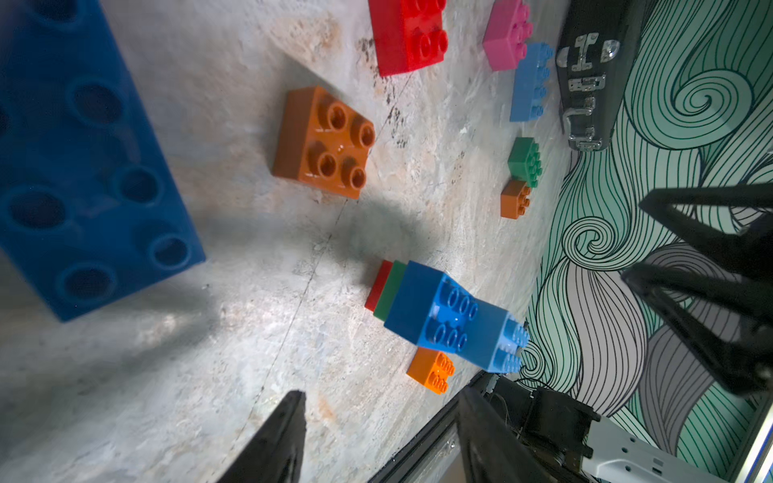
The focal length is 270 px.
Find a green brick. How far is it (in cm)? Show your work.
Position in the image: (524, 163)
Edge pixels: (520, 137), (527, 185)
Apparent size = sqrt((527 - 520)^2 + (185 - 137)^2) = 49 px
True size ≈ 5.4 cm
Distance from the camera = focal length * true size / apparent size = 270 * 5.4 / 49 = 29.8 cm
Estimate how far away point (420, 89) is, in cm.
16.8
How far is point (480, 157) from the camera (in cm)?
25.9
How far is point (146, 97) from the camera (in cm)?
7.7
